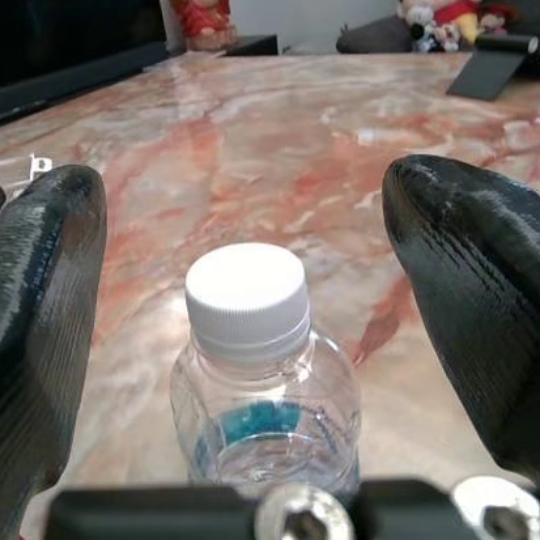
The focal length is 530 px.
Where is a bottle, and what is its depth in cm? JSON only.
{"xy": [263, 392], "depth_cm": 13.5}
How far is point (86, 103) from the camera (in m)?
0.963
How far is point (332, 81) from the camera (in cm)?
81.3
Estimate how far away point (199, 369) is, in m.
0.144
